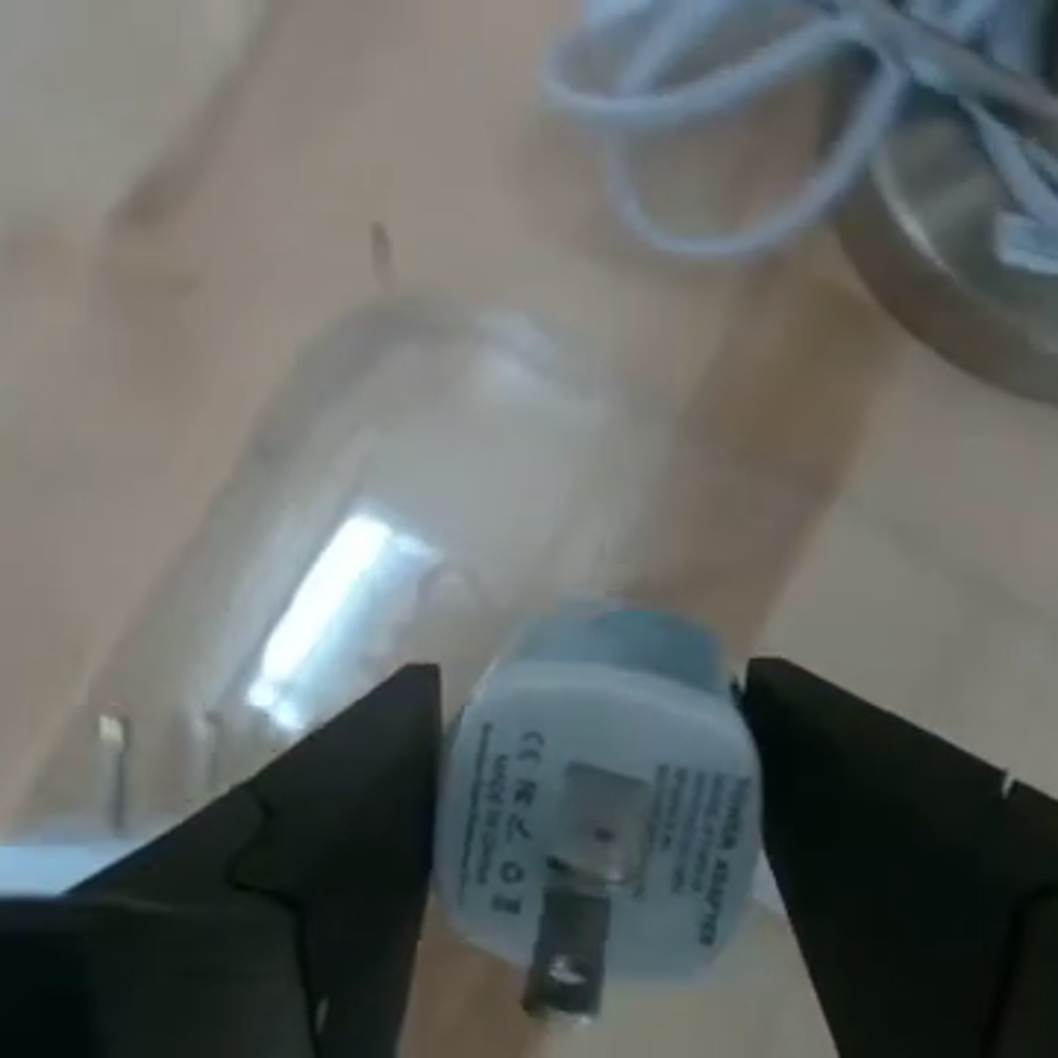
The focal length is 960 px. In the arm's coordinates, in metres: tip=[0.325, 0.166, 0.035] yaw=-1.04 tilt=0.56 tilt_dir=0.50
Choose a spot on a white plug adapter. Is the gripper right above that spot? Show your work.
White plug adapter: at (598, 824)
Where the gripper would land: (606, 704)
Gap right in the picture ≈ -0.003 m
Gap up in the picture ≈ -0.012 m
Picture right, in the arm's axes = (cos(yaw), sin(yaw)) = (cos(-1.04), sin(-1.04)) = (0.506, -0.862)
Picture up, in the arm's axes = (-sin(yaw), cos(yaw)) = (0.862, 0.506)
Move = gap right × picture right + gap up × picture up = -0.003 × (0.506, -0.862) + (-0.012) × (0.862, 0.506) = (-0.012, -0.003) m
Target = tip + move = (0.325, 0.166) + (-0.012, -0.003) = (0.313, 0.163) m
Length of the move = √((-0.012)² + (-0.003)²) = 0.012 m
Lined up (within 0.02 m)? 0.012 < 0.02, so yes
